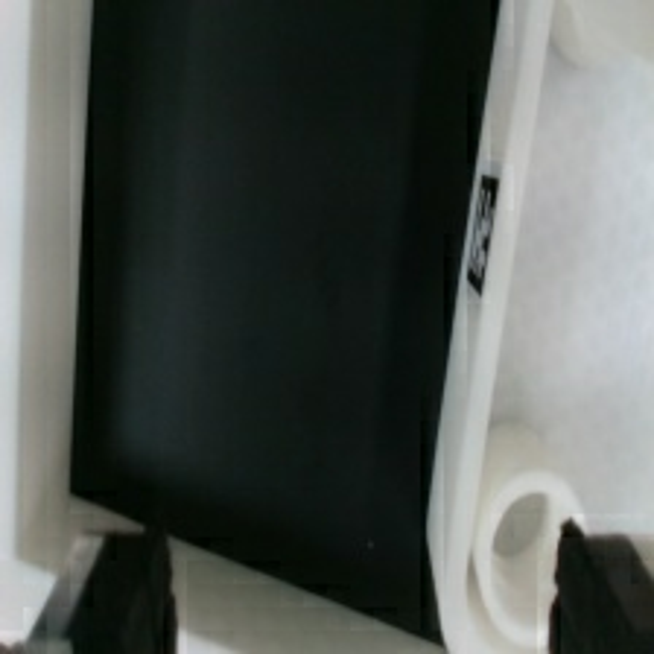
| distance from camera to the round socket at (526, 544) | 163 mm |
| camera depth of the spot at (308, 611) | 174 mm |
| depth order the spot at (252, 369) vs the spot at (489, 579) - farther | The spot at (252, 369) |
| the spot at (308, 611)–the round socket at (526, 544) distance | 80 mm |
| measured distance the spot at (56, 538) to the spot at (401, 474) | 130 mm |
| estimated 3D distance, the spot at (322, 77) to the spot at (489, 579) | 108 mm |
